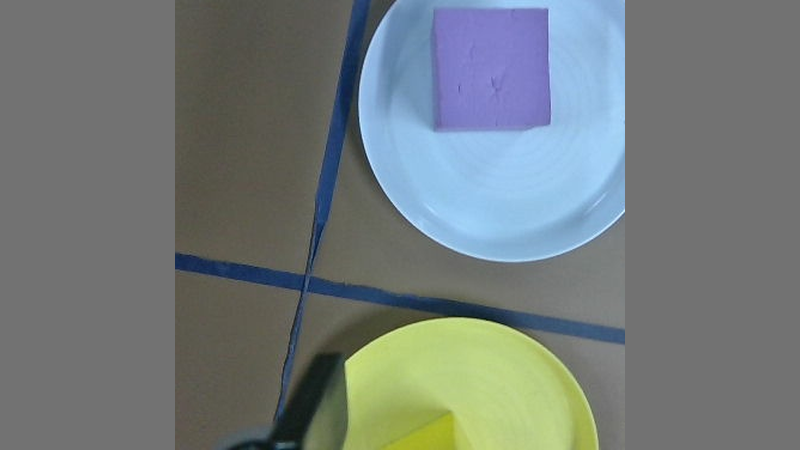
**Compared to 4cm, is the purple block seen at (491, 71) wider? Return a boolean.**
true

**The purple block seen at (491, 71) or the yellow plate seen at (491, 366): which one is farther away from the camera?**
Depth comparison of the purple block seen at (491, 71) and the yellow plate seen at (491, 366): the farther is the yellow plate.

